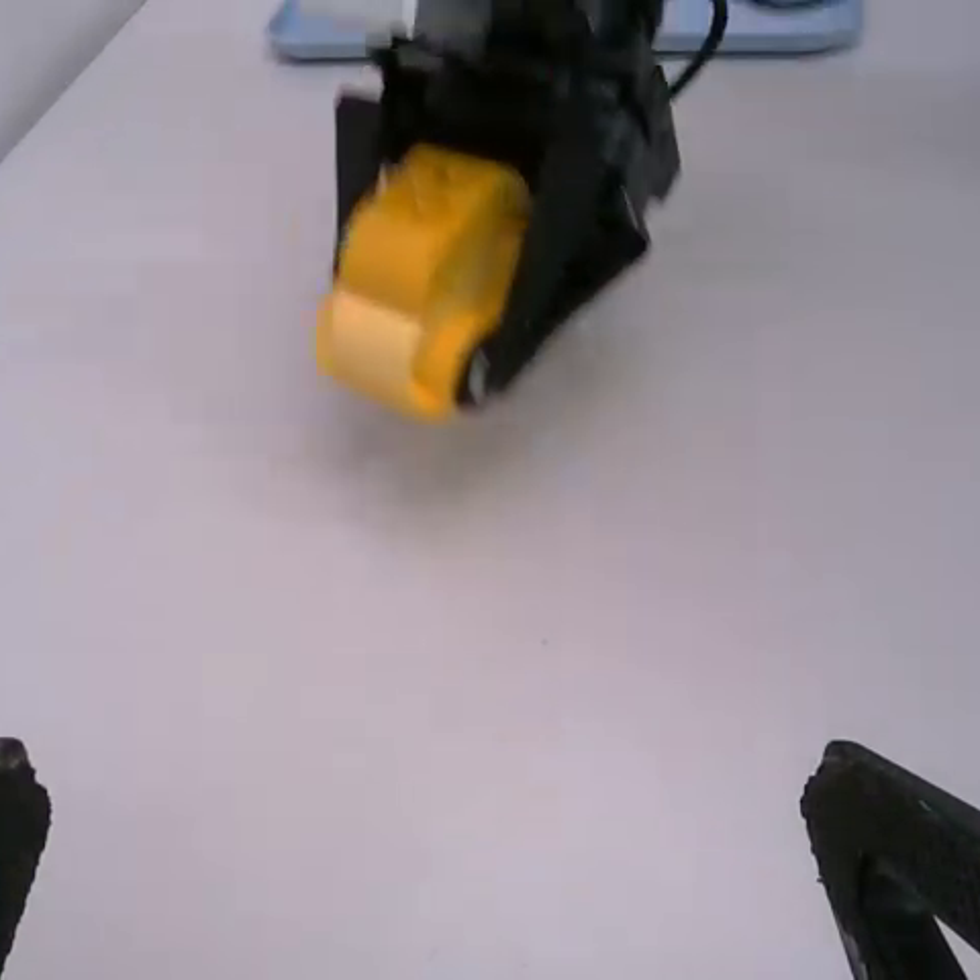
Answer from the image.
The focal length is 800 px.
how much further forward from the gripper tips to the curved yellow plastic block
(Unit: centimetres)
approx. 16.7 cm
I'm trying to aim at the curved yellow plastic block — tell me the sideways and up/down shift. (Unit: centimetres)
0.4 cm right, 3.7 cm up
